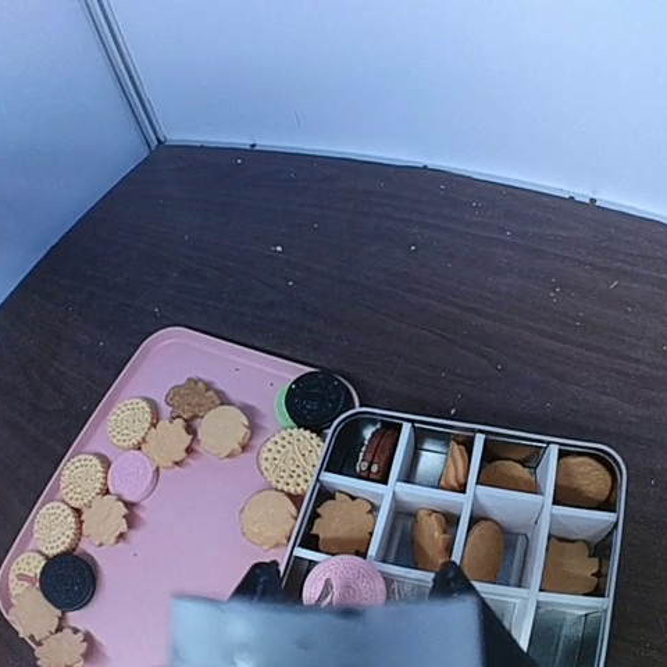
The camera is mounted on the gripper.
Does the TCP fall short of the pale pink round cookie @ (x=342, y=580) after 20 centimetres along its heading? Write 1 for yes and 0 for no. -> 0
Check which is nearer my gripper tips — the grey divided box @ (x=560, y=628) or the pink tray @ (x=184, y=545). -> the grey divided box
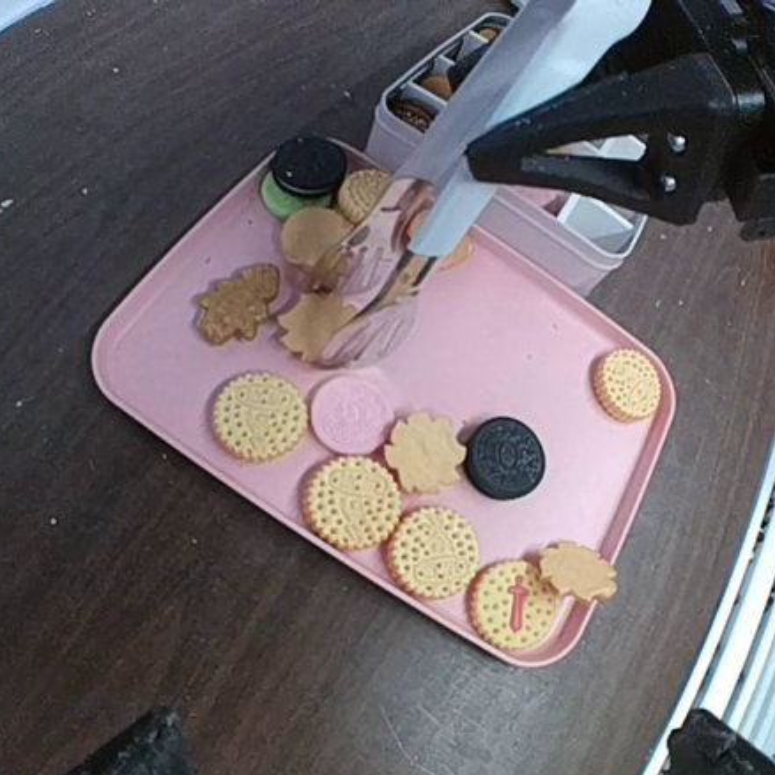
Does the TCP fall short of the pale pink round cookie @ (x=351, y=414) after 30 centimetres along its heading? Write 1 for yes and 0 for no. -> 0
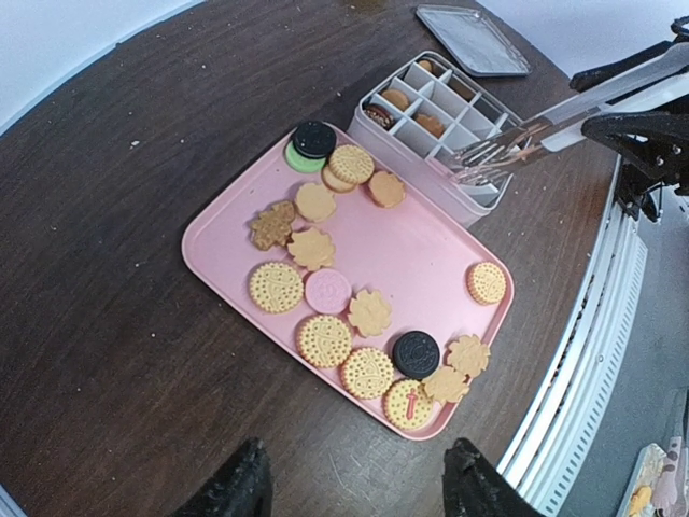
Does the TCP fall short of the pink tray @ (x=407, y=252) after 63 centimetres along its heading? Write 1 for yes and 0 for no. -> 0
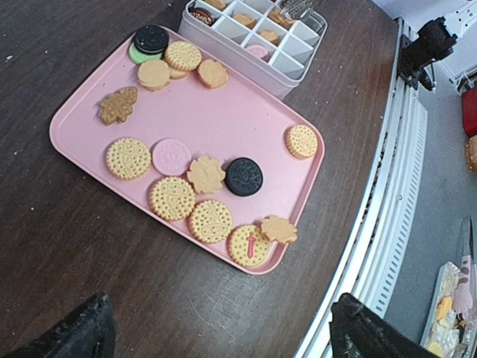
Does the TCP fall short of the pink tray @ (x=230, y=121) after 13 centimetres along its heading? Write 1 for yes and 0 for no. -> 1
